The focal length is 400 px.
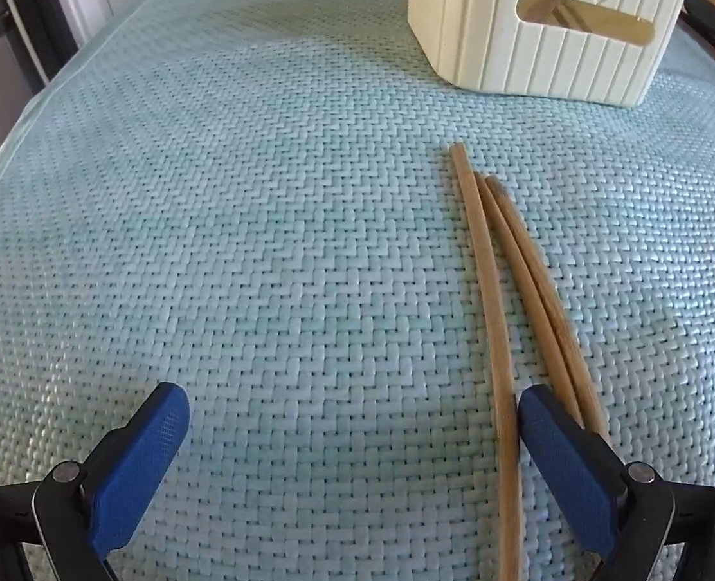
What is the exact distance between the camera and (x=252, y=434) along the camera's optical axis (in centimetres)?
11.3

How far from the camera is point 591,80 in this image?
0.599 feet

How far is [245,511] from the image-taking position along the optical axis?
0.100 metres

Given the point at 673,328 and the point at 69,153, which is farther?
the point at 69,153

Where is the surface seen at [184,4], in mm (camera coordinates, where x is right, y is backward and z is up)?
(-178, -302, 292)

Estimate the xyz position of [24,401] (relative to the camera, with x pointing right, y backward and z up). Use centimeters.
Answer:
(-13.3, -11.3, -4.6)

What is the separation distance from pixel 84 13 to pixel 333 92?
2.053 ft

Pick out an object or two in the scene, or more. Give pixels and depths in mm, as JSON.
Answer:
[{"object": "cream ribbed utensil box", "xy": [540, 9], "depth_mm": 147}, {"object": "woven blue mat", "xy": [258, 233], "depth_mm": 151}]

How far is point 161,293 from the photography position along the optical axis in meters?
0.137

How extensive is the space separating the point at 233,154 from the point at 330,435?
134 millimetres

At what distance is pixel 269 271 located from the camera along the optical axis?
14.1 cm

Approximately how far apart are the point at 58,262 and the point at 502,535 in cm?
20.6

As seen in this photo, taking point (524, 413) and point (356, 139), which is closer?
point (524, 413)

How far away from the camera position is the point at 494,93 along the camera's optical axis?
0.639 ft

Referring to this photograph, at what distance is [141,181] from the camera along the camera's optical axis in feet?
0.550

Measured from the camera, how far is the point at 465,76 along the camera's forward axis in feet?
0.621

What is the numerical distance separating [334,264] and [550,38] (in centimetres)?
16.6

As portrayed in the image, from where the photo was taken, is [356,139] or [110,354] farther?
[356,139]
